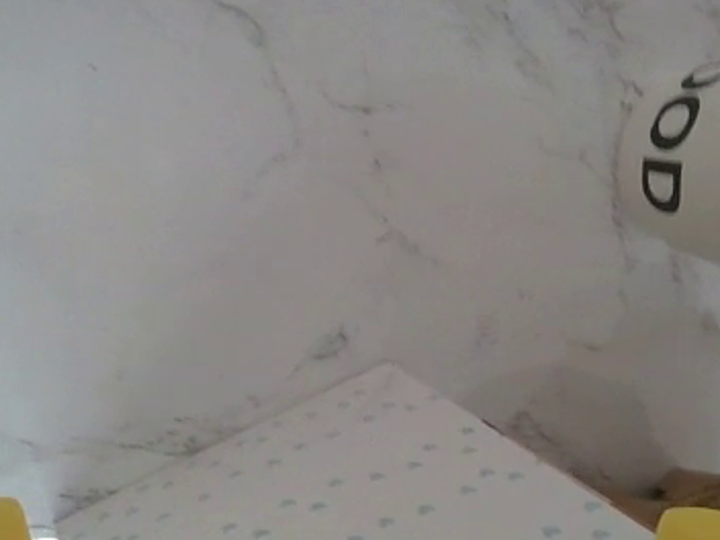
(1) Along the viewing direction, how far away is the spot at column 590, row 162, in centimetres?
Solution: 27.8
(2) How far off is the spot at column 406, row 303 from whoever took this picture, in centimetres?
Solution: 25.4
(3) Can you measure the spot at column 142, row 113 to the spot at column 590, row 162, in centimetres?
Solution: 15.4
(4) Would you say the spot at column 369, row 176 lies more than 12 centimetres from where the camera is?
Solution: Yep
